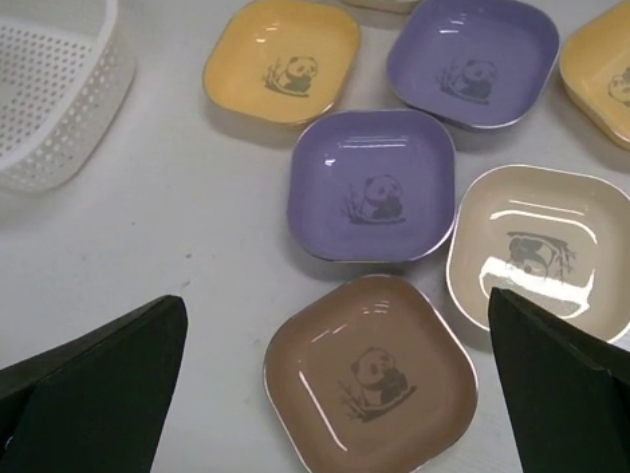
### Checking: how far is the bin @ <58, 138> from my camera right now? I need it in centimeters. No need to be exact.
Its depth is about 49 cm.

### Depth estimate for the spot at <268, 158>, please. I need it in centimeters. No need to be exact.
I'd say 52 cm.

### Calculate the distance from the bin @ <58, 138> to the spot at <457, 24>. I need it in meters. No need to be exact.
It comes to 0.39 m.

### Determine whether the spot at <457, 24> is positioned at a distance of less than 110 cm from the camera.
Yes.

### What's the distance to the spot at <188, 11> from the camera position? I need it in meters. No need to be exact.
Somewhere near 0.61 m.

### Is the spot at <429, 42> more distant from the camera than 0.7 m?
No.

